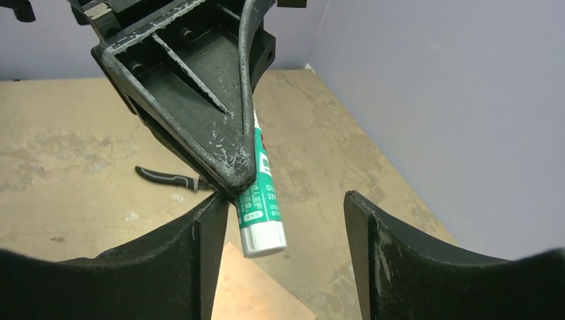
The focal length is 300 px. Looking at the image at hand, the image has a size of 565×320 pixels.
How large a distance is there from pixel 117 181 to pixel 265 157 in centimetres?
40.7

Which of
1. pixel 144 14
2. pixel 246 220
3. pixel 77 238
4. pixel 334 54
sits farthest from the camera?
pixel 334 54

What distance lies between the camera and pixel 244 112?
0.138 meters

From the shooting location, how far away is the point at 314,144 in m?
0.639

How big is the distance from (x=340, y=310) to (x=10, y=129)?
581mm

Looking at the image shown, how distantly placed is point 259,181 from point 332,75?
72.6cm

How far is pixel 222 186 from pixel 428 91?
55.4 cm

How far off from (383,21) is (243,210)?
0.640 meters

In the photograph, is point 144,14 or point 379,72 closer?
point 144,14

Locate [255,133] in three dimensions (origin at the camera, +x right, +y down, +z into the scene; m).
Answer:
(-0.013, -0.013, 0.145)

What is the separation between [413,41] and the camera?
0.578 metres

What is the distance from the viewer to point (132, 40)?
136 millimetres

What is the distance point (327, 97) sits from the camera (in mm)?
779

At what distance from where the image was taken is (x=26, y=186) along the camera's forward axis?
0.425 metres

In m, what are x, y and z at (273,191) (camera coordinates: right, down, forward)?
(-0.004, 0.014, 0.136)

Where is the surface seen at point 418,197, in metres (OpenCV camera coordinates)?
(0.287, 0.078, 0.614)

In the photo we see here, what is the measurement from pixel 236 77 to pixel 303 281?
1.180ft

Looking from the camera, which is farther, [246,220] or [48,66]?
[48,66]

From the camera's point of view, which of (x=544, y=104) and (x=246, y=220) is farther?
(x=544, y=104)

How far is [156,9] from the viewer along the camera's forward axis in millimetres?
153

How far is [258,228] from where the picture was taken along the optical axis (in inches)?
4.93

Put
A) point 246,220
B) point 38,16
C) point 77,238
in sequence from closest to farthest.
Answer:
1. point 246,220
2. point 77,238
3. point 38,16

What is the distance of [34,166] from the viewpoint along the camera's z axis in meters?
0.446
